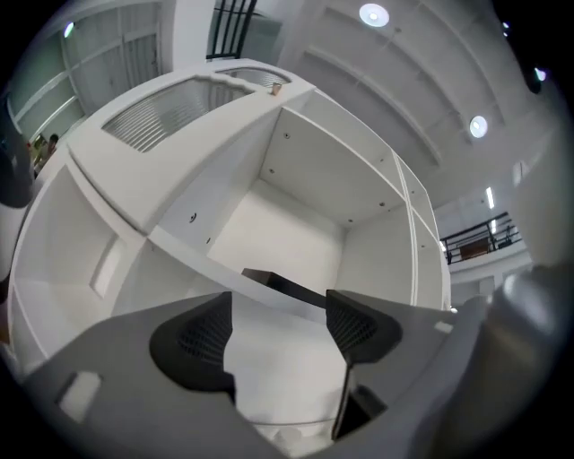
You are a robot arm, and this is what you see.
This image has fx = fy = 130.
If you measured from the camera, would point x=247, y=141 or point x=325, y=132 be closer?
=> Point x=247, y=141 is closer to the camera.
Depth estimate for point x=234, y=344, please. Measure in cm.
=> About 26.0cm.
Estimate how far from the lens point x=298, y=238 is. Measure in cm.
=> Close to 41.8cm.
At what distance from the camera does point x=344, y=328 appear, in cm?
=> 6.3cm.
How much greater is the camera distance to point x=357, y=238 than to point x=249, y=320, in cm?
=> Something like 12.4cm.
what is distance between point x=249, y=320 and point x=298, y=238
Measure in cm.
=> Approximately 26.8cm.
